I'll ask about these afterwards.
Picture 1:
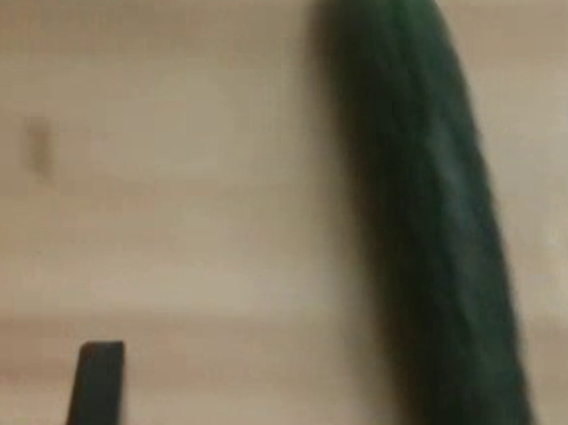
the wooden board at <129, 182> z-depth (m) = 0.406
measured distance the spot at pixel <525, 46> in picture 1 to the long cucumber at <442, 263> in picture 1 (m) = 0.099
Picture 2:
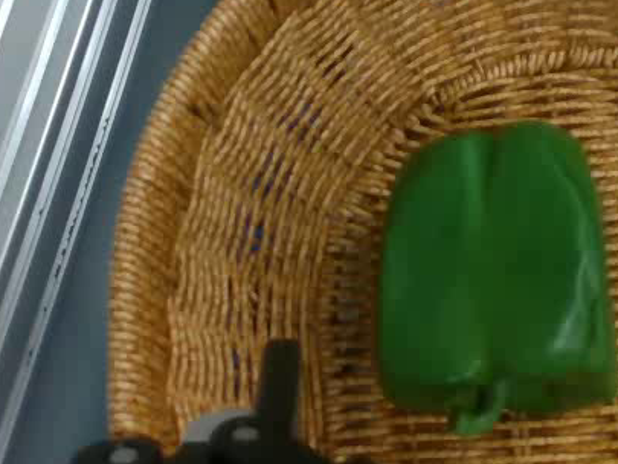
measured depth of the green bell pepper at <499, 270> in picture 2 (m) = 0.245
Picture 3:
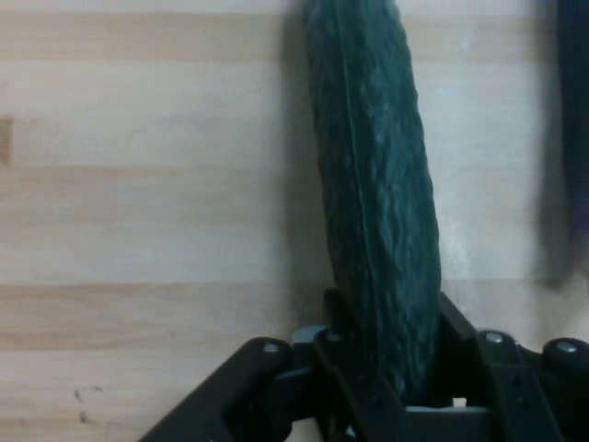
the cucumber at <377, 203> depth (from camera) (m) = 0.151
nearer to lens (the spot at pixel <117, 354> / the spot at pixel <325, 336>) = spot at pixel <325, 336>
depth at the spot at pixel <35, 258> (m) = 0.216
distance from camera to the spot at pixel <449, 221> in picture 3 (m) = 0.229
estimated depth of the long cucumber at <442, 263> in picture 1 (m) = 0.386
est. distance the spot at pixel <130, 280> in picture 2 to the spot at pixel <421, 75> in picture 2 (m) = 0.130
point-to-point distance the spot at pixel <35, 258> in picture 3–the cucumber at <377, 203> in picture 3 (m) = 0.140
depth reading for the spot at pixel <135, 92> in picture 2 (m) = 0.510
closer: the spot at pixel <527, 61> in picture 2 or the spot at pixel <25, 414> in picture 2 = spot at pixel <527, 61> in picture 2
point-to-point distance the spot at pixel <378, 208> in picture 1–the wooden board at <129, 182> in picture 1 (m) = 0.086
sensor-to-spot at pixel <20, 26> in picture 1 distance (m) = 0.414
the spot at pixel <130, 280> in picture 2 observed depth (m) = 0.257
